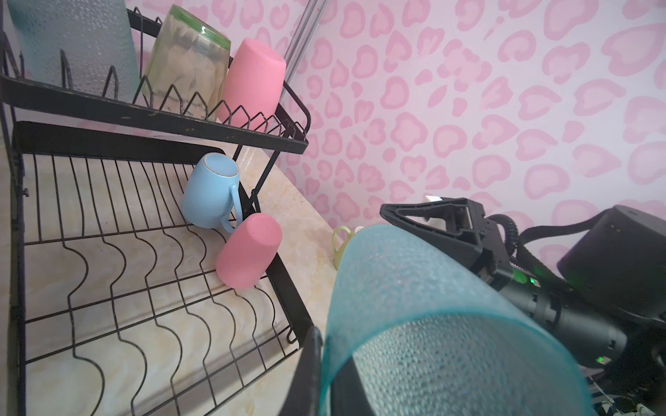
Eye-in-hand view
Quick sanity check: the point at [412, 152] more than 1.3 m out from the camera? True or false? false
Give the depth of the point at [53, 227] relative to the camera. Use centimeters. 29.4 cm from the camera.
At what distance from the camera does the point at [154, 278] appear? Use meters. It's about 0.321 m away.
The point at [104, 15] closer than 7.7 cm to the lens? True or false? false
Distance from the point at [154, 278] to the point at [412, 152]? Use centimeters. approx 57.6 cm
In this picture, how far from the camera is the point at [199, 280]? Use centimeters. The point at [199, 280] sits about 35.2 cm away.
